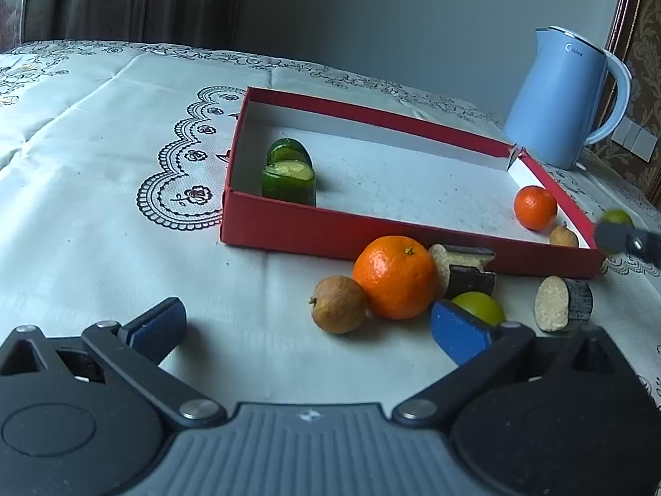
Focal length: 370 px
### Hey, which is nearer the camera, the green fruit near (285, 148) or the big orange near (395, 270)?
The big orange.

### How wide do my fingers need to spread to hold the brown fruit near (337, 301)?
Roughly 2.5 centimetres.

